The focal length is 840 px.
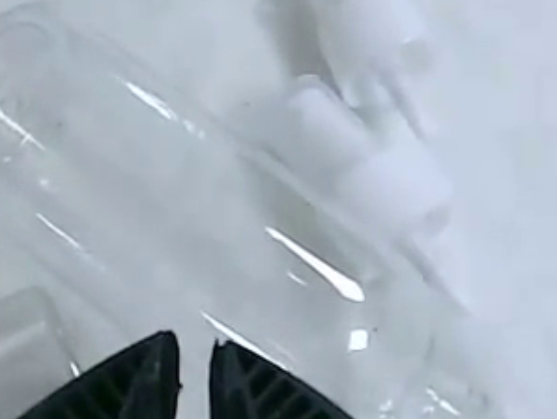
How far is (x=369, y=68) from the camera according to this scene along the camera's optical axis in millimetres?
198

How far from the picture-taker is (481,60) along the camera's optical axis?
0.213 meters

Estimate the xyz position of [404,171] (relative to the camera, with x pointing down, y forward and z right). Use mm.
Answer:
(-9, 194, 29)

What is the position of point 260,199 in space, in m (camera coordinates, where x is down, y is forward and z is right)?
(-0.002, 0.187, -0.004)

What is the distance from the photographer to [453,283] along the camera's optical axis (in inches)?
7.28

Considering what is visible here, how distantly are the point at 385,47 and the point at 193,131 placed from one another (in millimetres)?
48

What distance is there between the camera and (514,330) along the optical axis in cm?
18.3

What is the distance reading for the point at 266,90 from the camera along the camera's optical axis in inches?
7.86

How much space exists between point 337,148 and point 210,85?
0.033 m

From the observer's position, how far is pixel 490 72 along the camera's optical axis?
8.34 inches

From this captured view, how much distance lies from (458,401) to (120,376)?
0.261 feet

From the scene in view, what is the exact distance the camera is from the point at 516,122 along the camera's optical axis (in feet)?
0.677

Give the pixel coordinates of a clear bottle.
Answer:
(139, 193)

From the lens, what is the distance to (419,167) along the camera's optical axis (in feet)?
0.641
